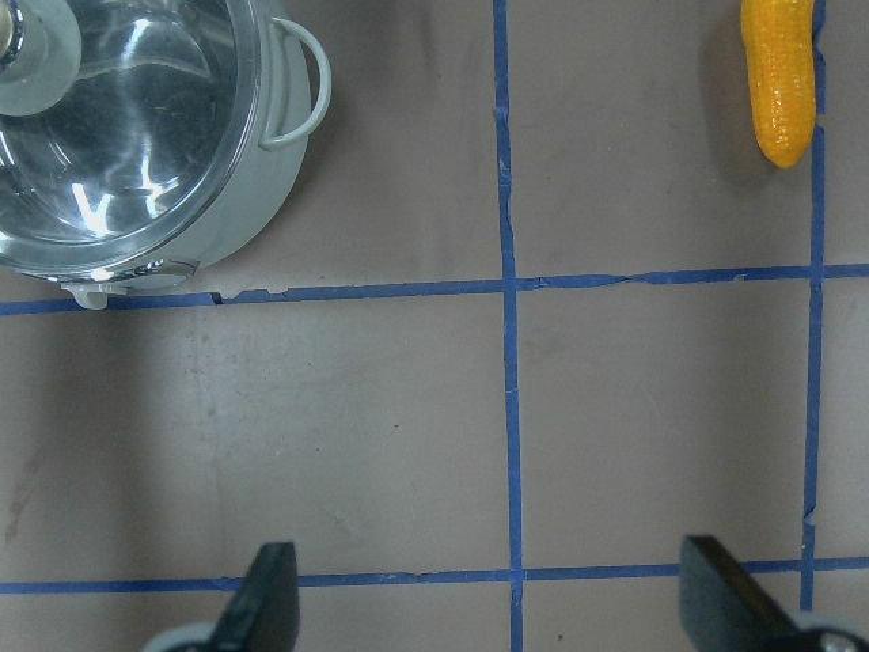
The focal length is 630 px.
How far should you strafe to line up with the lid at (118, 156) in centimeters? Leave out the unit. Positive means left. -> +22.0
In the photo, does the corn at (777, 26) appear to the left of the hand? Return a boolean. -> false
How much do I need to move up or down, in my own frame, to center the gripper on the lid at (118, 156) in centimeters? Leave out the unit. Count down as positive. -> -14.5
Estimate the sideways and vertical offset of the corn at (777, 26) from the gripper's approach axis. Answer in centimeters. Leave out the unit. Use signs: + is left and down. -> [-22.0, -23.8]
